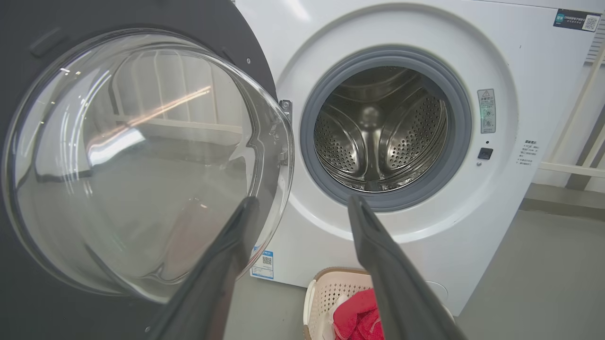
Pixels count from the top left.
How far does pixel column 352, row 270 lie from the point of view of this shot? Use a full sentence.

The range from the camera to pixel column 352, row 270 is 58 cm.

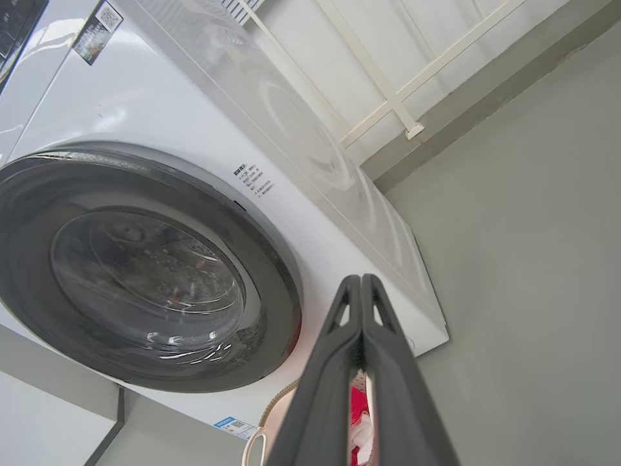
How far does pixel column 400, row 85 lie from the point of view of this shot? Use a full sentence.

The range from the camera to pixel column 400, row 85 is 125 cm.

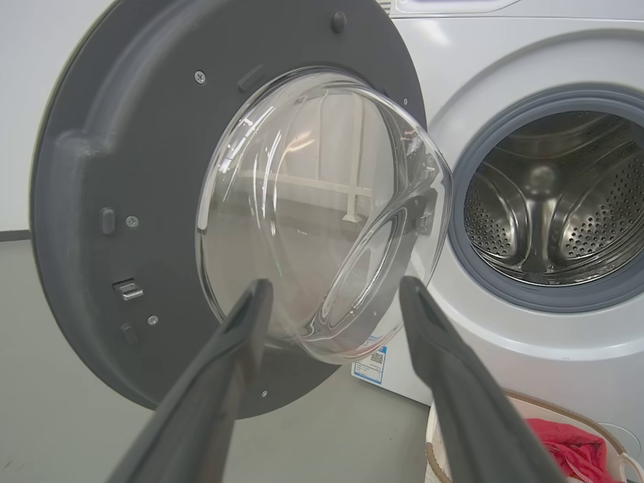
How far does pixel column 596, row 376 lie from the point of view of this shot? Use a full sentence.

The range from the camera to pixel column 596, row 376 is 48 cm.

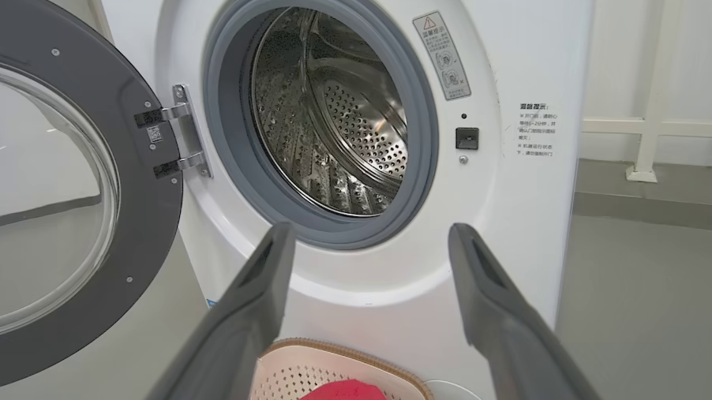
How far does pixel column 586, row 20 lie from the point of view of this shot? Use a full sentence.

The range from the camera to pixel column 586, row 20 is 28 cm.

